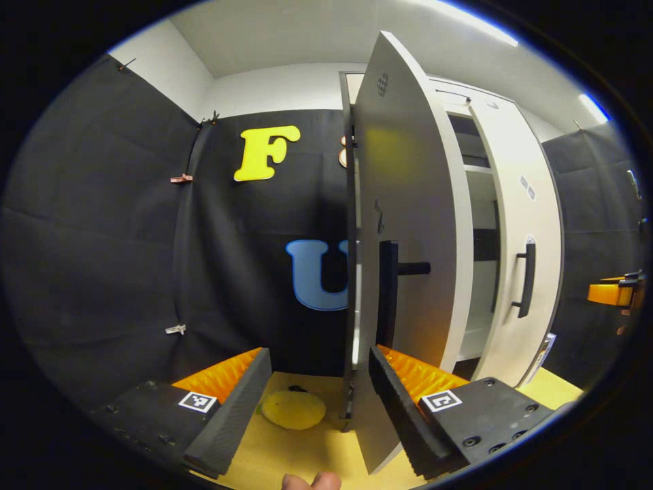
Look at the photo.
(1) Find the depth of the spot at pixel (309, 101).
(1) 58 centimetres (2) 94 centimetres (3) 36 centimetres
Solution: 2
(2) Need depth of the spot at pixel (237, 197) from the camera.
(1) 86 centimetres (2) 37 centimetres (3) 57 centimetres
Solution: 1
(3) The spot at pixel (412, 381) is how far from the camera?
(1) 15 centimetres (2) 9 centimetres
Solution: 2
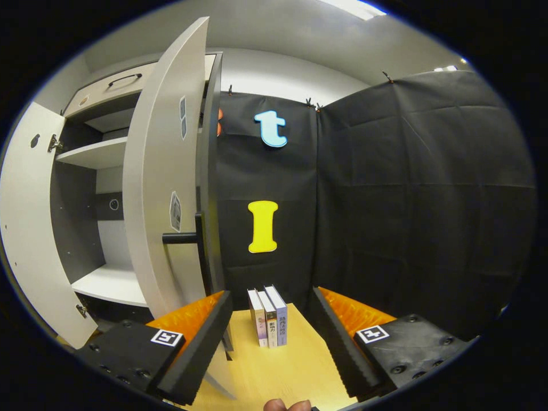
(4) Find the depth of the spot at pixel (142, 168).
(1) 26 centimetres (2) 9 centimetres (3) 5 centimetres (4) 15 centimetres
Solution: 2
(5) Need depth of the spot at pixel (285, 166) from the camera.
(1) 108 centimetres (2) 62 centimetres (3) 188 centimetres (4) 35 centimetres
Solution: 1
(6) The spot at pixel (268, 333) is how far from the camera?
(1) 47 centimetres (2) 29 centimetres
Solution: 1
